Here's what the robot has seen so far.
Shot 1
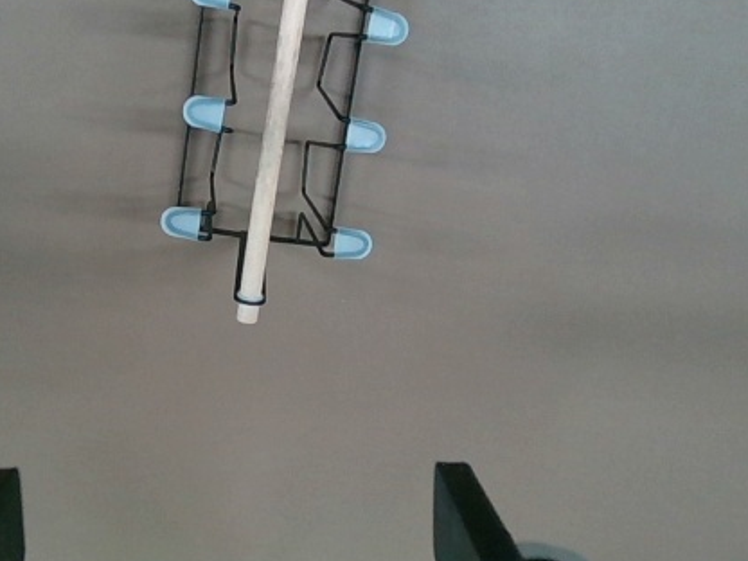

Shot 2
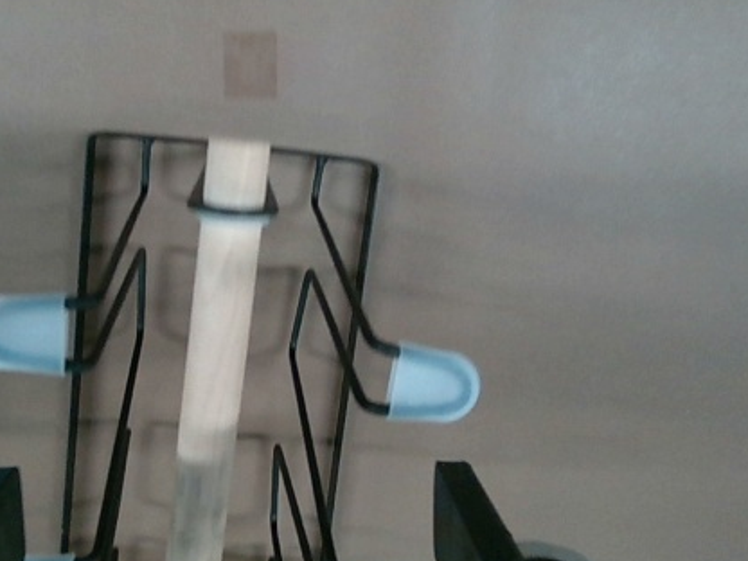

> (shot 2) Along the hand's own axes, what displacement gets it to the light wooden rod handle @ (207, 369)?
0.4 inches to the left, 0.6 inches up, 1.5 inches forward
